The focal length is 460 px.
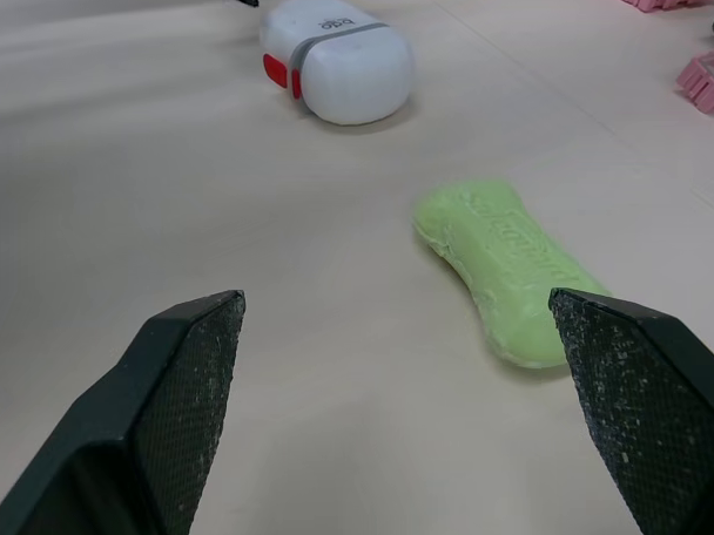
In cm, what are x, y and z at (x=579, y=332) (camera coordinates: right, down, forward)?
(4.4, 1.3, 9.1)

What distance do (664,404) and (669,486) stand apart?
1.2 cm

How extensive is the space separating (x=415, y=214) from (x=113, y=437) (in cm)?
15.7

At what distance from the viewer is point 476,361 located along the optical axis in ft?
0.530

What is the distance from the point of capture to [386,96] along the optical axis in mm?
251

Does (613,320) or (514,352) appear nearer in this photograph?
(613,320)

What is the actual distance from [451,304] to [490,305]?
2.4cm

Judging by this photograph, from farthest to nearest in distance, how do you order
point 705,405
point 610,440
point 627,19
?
point 627,19, point 610,440, point 705,405

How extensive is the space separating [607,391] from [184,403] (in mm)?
71

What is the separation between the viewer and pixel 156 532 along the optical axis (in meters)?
0.062

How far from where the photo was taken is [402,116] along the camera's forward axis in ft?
0.881

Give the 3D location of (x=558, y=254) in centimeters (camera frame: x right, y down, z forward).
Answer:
(7.3, -0.5, 16.5)

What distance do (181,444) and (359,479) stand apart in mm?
70

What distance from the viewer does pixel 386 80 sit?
0.813 ft

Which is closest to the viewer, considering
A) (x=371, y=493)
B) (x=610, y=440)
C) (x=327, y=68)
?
(x=610, y=440)

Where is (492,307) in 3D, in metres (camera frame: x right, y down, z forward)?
(0.046, 0.014, 0.155)

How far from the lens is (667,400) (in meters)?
0.065

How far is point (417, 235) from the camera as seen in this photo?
205mm

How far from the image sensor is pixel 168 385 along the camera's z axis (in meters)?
0.063

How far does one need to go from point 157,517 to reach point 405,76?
24.6 cm

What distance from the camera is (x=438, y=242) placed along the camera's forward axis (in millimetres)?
186

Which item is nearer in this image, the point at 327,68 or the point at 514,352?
the point at 514,352

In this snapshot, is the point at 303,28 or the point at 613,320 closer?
the point at 613,320
